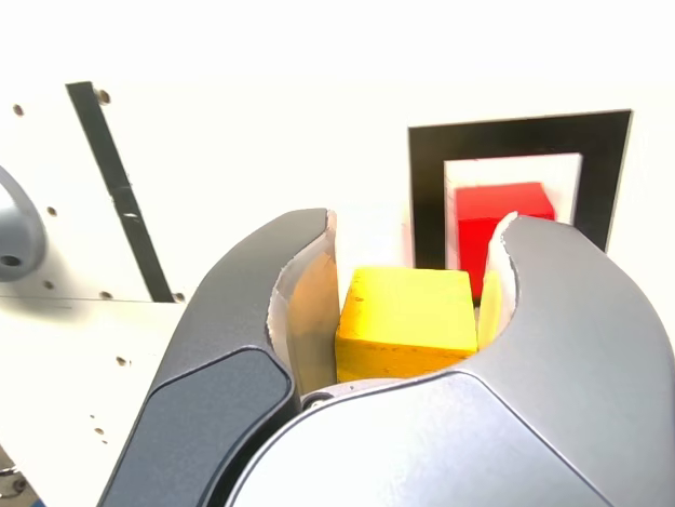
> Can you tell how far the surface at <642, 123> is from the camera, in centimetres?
About 18.5 cm
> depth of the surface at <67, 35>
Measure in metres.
About 0.222 m
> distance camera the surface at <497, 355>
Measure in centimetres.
About 6.3 cm
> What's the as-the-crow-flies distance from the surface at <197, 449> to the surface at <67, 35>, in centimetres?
About 25.1 cm
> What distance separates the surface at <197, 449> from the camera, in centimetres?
About 6.0 cm
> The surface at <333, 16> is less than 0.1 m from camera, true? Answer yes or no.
No
